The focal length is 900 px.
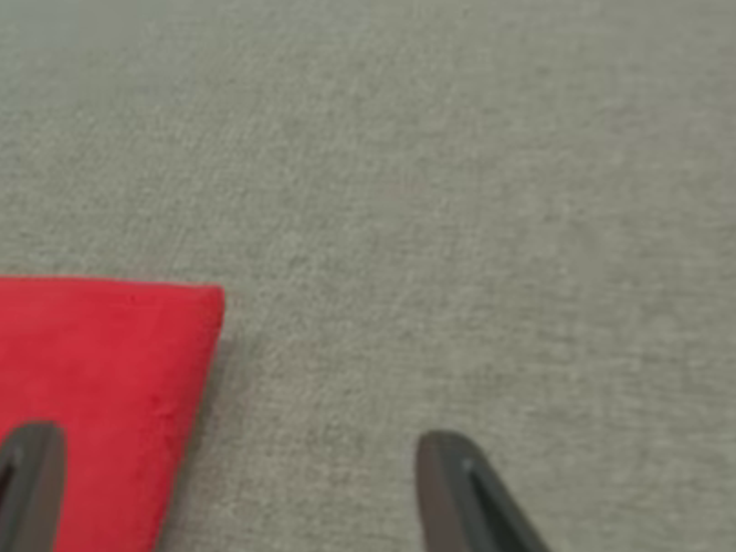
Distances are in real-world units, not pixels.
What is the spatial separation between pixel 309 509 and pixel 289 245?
77 mm

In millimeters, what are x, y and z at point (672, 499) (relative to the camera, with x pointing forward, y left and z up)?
(164, -54, -40)

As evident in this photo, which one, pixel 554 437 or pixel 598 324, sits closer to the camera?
pixel 554 437

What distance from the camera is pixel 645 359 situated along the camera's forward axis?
188 mm

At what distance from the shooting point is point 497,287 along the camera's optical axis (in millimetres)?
207

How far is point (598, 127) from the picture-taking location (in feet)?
0.829

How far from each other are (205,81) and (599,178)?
13.1 cm

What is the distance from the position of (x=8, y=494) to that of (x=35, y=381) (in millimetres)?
86

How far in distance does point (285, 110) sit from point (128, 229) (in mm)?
66

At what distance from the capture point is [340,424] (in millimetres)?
181

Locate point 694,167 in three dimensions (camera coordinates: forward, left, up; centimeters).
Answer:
(23.6, -7.9, 2.5)

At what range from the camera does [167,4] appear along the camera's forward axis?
0.358m

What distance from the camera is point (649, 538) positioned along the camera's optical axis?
0.519 feet

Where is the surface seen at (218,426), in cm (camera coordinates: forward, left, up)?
(18.3, 3.1, -3.1)

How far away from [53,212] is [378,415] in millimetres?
117

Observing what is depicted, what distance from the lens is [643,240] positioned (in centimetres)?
21.5

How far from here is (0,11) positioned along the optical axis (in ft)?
1.229

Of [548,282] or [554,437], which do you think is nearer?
[554,437]

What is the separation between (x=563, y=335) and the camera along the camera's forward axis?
0.195 metres

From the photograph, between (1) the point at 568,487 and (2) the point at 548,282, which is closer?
(1) the point at 568,487

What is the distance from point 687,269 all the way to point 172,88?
168 mm
